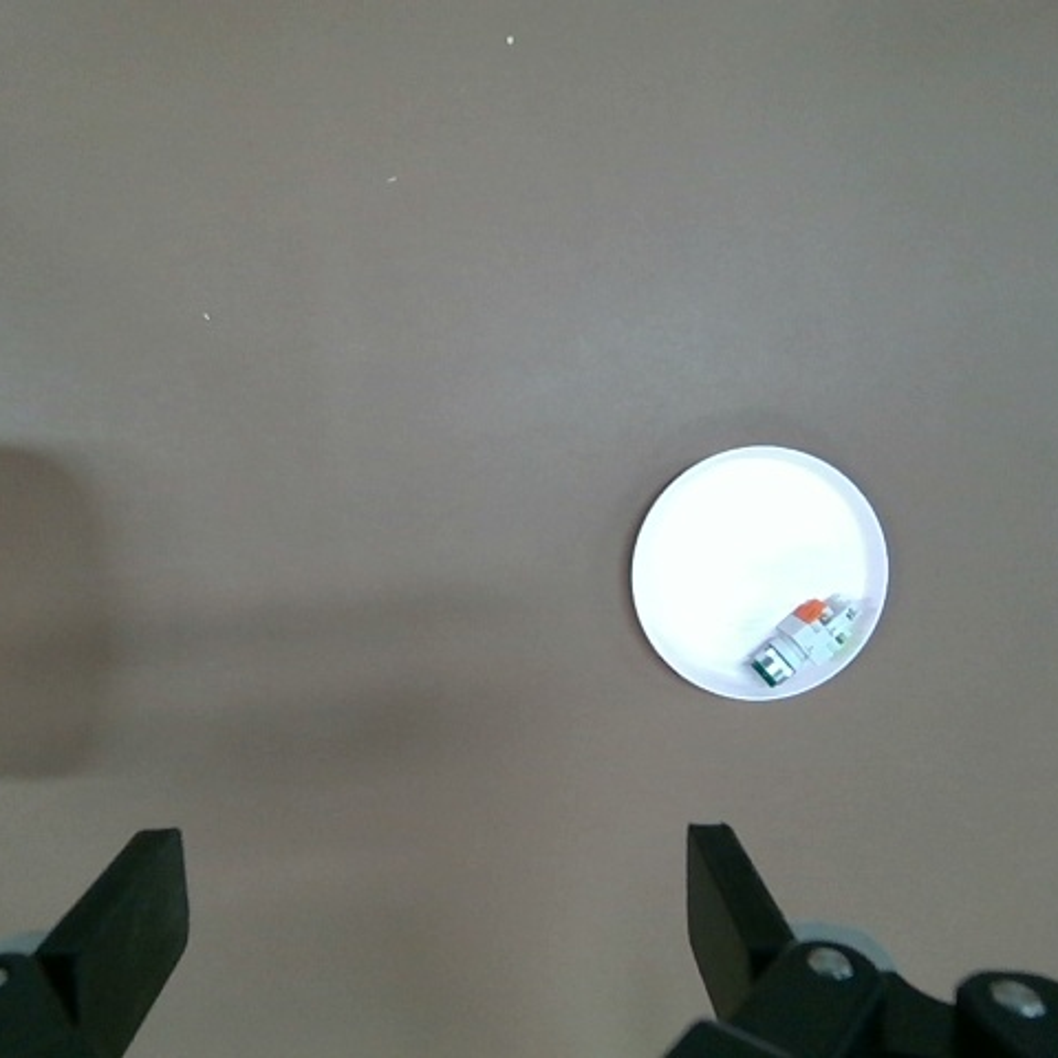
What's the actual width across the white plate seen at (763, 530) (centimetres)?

Approximately 18.4 centimetres.

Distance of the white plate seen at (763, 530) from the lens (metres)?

Approximately 0.624 metres.

